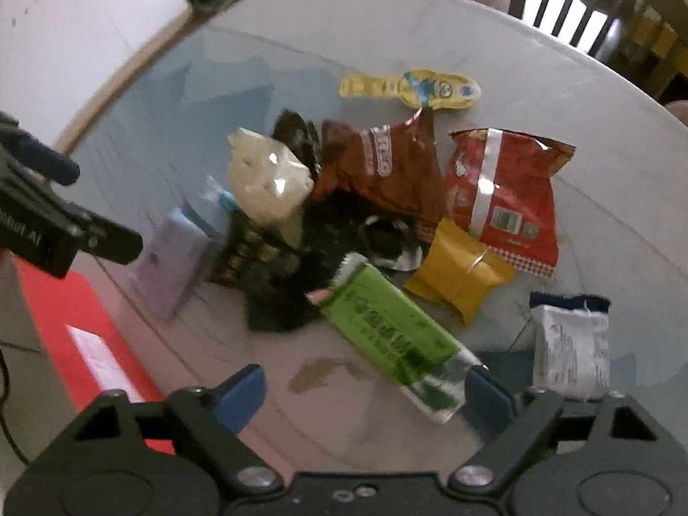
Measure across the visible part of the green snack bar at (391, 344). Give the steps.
Real size ≈ 4.5 cm
Endpoints: (373, 365), (422, 311)
Size in the image = √((422 - 373)² + (365 - 311)²) = 73 px
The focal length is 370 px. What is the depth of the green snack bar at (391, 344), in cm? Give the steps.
Distance from the camera = focal length × real size / size in the image = 370 × 4.5 / 73 = 22.8 cm
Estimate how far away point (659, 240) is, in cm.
23.8
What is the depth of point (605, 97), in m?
0.276
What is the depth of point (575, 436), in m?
0.078
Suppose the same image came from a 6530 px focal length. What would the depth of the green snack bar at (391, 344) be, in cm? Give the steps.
Distance from the camera = focal length × real size / size in the image = 6530 × 4.5 / 73 = 402.5 cm
